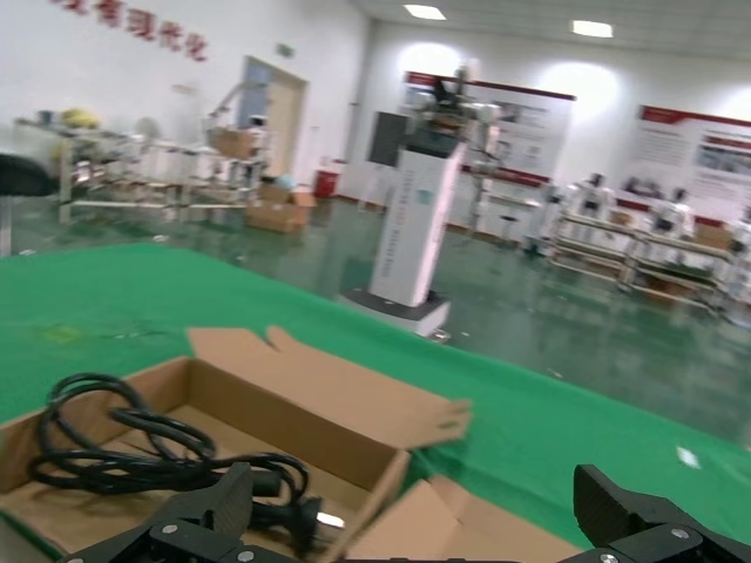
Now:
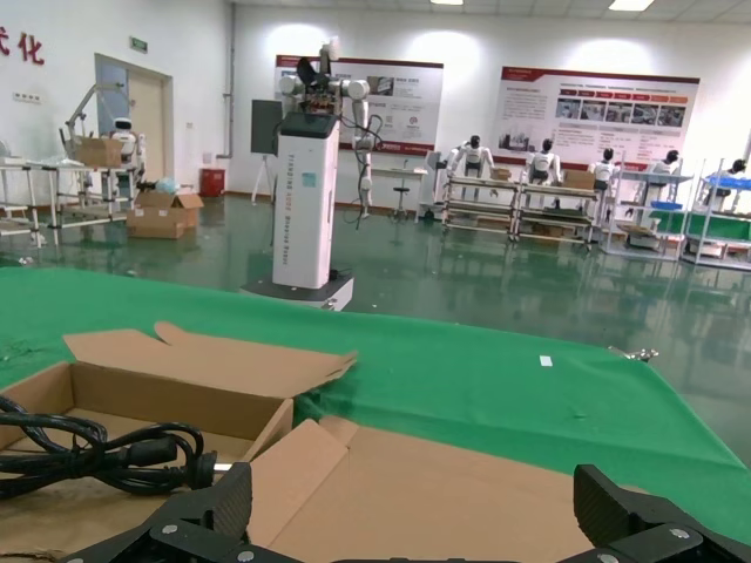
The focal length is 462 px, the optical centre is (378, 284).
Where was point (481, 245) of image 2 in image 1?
[585, 290]
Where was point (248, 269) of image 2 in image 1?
[344, 273]
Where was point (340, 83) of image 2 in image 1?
[470, 106]
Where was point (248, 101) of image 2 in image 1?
[372, 112]
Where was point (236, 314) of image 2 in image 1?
[344, 330]
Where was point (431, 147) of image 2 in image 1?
[547, 179]
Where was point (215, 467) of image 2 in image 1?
[319, 516]
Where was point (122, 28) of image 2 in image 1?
[273, 34]
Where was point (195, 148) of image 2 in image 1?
[316, 150]
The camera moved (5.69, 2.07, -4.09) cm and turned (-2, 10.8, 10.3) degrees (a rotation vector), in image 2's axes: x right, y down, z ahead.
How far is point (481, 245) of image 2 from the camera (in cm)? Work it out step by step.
Same point in image 1: (585, 290)
Lens distortion: small
Corrected for the turn = (585, 290) rotated by (2, -10.8, -10.3) degrees = (485, 247)
Parallax in x = 485 - 481 = 4 px, too small to triangulate
Depth ≈ 546.1 cm
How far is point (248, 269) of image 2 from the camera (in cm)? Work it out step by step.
Same point in image 1: (344, 273)
Lens distortion: small
Corrected for the turn = (344, 273) rotated by (2, -10.8, -10.3) degrees = (252, 271)
Parallax in x = 252 - 248 = 4 px, too small to triangulate
Depth ≈ 401.9 cm
